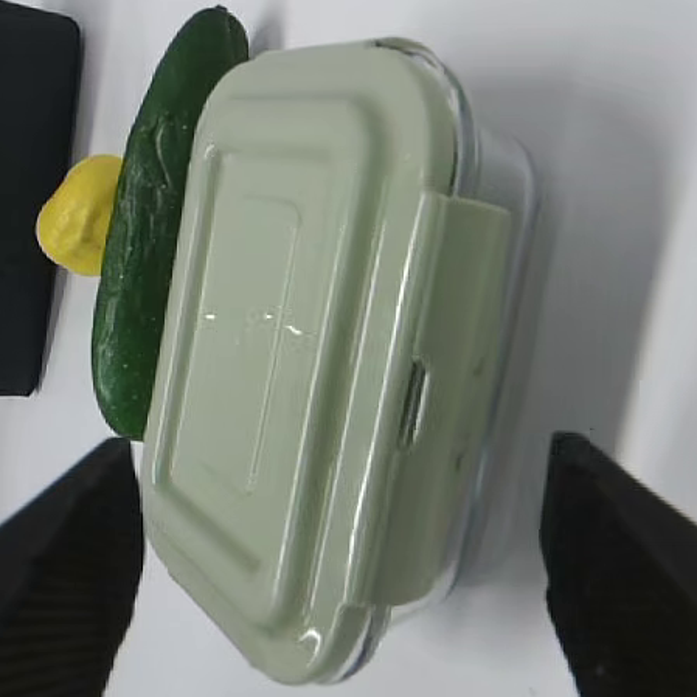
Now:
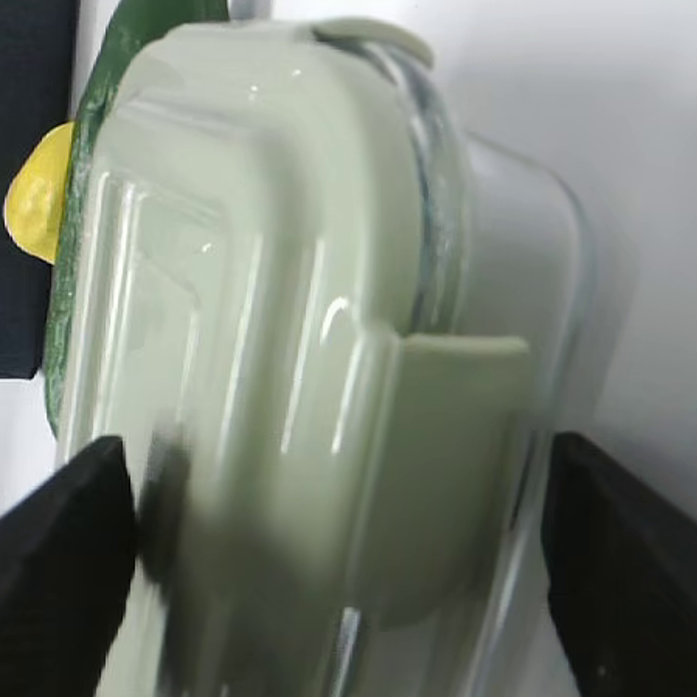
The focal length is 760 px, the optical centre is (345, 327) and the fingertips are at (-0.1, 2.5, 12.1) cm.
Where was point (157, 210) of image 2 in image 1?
[261, 164]
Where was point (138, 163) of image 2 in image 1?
[243, 137]
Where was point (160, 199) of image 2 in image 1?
[264, 157]
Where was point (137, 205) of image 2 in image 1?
[239, 167]
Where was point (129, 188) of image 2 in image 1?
[229, 158]
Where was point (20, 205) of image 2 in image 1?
[59, 220]
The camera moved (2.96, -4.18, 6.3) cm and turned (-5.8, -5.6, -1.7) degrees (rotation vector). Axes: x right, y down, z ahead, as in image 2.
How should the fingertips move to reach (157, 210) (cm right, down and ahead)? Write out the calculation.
Match in image 1: (261, 164)
Lens distortion: small
Without the rotation = (261, 164) rotated by (5.8, 5.6, 1.7) degrees = (341, 81)
Disparity in x = 341 - 157 = 184 px
Pixels from centre = 341 - 345 = -4 px
Depth = (focal length * move right - pixels from centre * move ahead) / disparity = (760 * 2.96 - (-4) * 6.3) / 184 = (2249.6 - (-25.2)) / 184 = 2274.8 / 184 = 12.4 cm
Right of the camera = (x - centre x) * depth / focal length = (157 - 345) * 12.4 / 760 = -3.1 cm
Down from the camera = (y - centre y) * depth / focal length = (210 - 327) * 12.4 / 760 = -1.9 cm
Offset = (right, down, depth) - fingertips = (-3.1, -1.9, 12.4) - (-0.1, 2.5, 12.1) = (-3.0, -4.4, 0.3) cm
Would the fingertips close on that exact spot? no
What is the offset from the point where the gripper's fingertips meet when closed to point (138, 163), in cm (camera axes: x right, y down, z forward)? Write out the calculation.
Match in image 1: (243, 137)
Lens distortion: small
Without the rotation = (243, 137) rotated by (5.8, 5.6, 1.7) degrees = (323, 53)
Disparity in x = 323 - 138 = 185 px
Pixels from centre = 323 - 345 = -22 px
Depth = (focal length * move right - pixels from centre * move ahead) / disparity = (760 * 2.96 - (-22) * 6.3) / 185 = (2249.6 - (-138.6)) / 185 = 2388.2 / 185 = 12.9 cm
Right of the camera = (x - centre x) * depth / focal length = (138 - 345) * 12.9 / 760 = -3.5 cm
Down from the camera = (y - centre y) * depth / focal length = (163 - 327) * 12.9 / 760 = -2.8 cm
Offset = (right, down, depth) - fingertips = (-3.5, -2.8, 12.9) - (-0.1, 2.5, 12.1) = (-3.4, -5.3, 0.8) cm
Would the fingertips close on that exact spot? no
